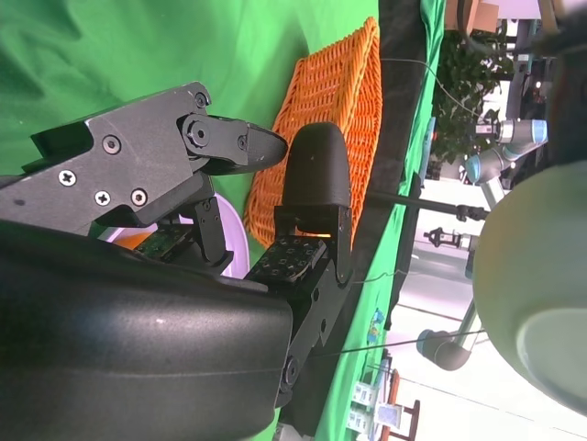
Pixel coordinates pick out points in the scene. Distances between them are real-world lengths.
The Euclidean distance from the point at 433,391 to the point at 403,157 measures 143.2 cm.
The Euclidean distance from the point at 267,97 to the point at 362,373 measures 82.0 cm.
The Euclidean distance from the point at 455,224 to the point at 367,48 measures 184.6 cm.
